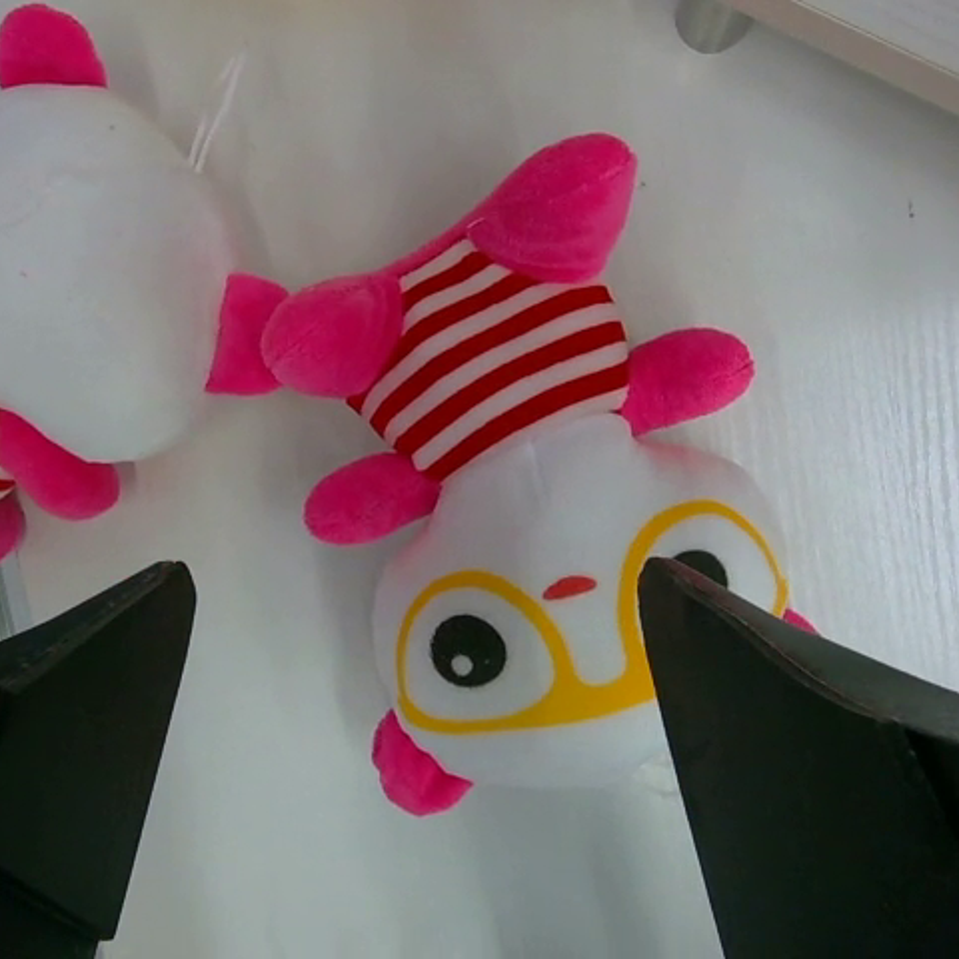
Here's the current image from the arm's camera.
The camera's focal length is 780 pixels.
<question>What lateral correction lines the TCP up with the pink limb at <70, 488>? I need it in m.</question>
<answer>Left by 0.119 m</answer>
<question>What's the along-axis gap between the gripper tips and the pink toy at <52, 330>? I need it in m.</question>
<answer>About 0.093 m</answer>
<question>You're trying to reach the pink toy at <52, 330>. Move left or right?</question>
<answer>Left</answer>
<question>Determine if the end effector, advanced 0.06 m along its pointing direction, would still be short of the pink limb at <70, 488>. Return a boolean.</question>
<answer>True</answer>
